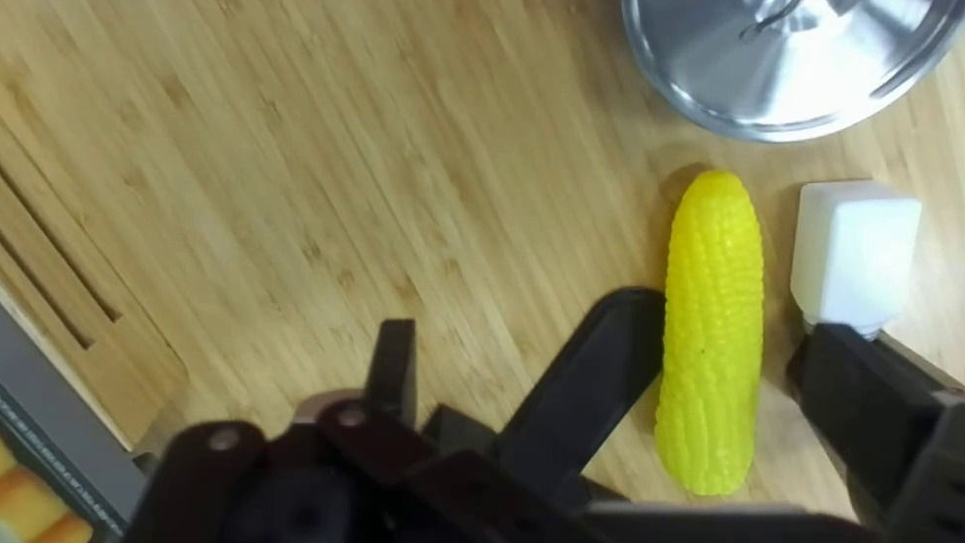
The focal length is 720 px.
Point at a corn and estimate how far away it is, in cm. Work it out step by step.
Pixel: (711, 362)
Edges: (701, 494), (725, 172)
Span in the image = √((725 - 701)² + (494 - 172)²) = 323 px
Real span ≈ 15.5 cm
Depth = focal length · real span / span in the image = 720 · 15.5 / 323 = 34.6 cm
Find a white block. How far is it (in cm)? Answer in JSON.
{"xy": [856, 217], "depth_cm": 29.9}
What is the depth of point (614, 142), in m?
0.322
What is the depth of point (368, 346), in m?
0.360
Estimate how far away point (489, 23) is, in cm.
30.2
